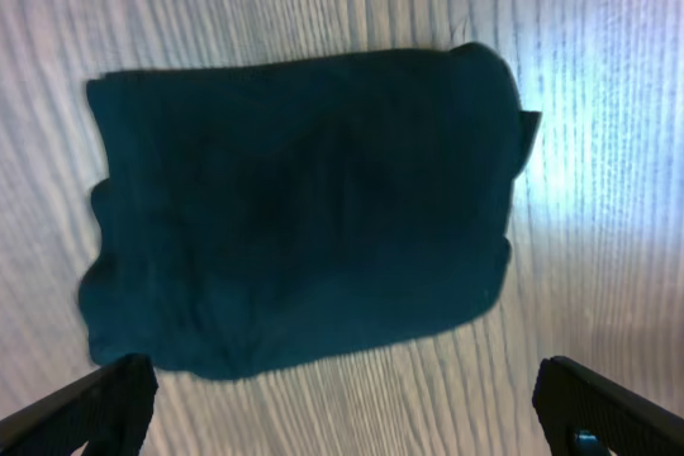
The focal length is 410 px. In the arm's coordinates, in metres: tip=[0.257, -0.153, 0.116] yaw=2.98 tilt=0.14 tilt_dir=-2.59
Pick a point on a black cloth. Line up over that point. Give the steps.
Black cloth: at (302, 200)
Where the gripper would land: (324, 236)
Offset right in the picture ≈ -0.008 m
Offset up in the picture ≈ 0.015 m
Picture right, in the arm's axes = (cos(yaw), sin(yaw)) = (cos(2.98), sin(2.98)) = (-0.987, 0.161)
Picture up, in the arm's axes = (-sin(yaw), cos(yaw)) = (-0.161, -0.987)
Move = offset right × picture right + offset up × picture up = -0.008 × (-0.987, 0.161) + 0.015 × (-0.161, -0.987) = (0.005, -0.016) m
Target = tip + move = (0.257, -0.153) + (0.005, -0.016) = (0.262, -0.169) m
Distance to move = √(0.005² + (-0.016)²) = 0.017 m
Lined up to begin with (within 0.02 m)? 0.017 < 0.02, so yes
